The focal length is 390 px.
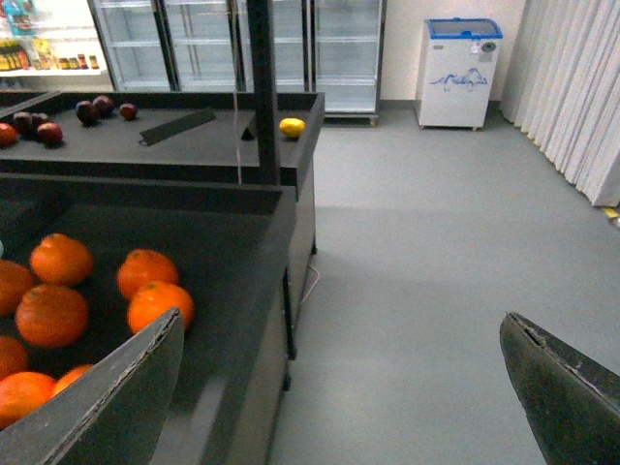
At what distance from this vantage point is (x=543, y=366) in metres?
0.083

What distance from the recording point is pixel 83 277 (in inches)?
28.61

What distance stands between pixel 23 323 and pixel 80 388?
0.640 metres

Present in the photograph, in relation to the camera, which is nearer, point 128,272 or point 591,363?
point 591,363

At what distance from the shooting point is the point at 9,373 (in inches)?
20.96

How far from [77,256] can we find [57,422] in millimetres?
765

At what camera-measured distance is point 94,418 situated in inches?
2.54

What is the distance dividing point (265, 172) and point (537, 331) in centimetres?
86.9

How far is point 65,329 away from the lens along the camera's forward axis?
23.18 inches

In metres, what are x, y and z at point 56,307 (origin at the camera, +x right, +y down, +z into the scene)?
(-0.392, 0.109, 0.591)

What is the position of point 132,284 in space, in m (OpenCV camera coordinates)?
(-0.302, 0.080, 0.652)

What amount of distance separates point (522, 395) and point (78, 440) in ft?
0.303

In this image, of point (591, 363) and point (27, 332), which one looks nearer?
point (591, 363)

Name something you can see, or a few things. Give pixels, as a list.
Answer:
- grey floor [426,252]
- blue-lidded freezer [464,73]
- curtain [581,87]
- lemon [292,127]

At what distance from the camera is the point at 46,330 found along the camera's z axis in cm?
57.3

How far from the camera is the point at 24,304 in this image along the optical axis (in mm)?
584

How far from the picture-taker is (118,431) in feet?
0.234
